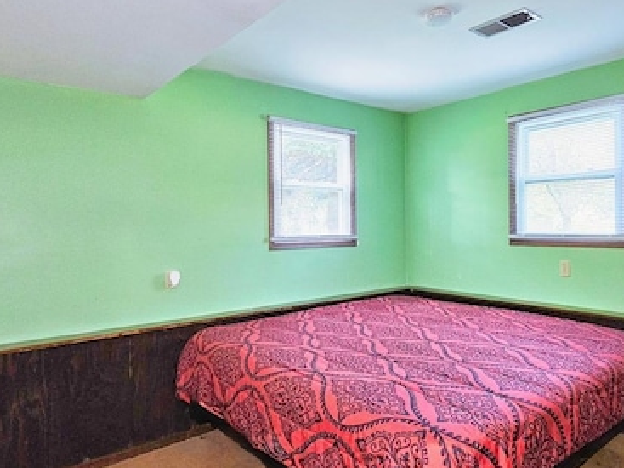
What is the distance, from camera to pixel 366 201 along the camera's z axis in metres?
4.07

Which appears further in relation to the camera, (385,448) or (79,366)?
(79,366)

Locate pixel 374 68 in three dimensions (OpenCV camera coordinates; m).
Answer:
(0.44, -1.11, 3.11)

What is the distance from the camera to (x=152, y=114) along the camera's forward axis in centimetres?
302

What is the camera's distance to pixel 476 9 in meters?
2.22

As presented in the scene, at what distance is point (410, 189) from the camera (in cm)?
431

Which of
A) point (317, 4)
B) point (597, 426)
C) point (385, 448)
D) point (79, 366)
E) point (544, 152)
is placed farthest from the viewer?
point (544, 152)

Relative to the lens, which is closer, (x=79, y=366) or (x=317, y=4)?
(x=317, y=4)

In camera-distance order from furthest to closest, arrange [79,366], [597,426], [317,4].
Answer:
[79,366]
[317,4]
[597,426]

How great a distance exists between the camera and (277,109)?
354cm

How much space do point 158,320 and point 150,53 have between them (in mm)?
1628

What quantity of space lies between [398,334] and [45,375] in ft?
6.21

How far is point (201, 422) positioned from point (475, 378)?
1.85 meters

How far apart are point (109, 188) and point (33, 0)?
131 cm

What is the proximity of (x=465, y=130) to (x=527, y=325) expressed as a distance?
1.75 metres

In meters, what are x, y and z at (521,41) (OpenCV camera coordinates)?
(1.23, -1.12, 2.61)

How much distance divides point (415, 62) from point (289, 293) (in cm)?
190

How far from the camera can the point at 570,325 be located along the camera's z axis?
2.78 m

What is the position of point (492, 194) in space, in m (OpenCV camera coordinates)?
(1.44, -0.31, 3.61)

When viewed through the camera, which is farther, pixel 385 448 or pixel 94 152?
pixel 94 152

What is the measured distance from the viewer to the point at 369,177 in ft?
13.4

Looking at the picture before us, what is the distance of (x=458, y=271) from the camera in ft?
12.9

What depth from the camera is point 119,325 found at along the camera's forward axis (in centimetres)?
293
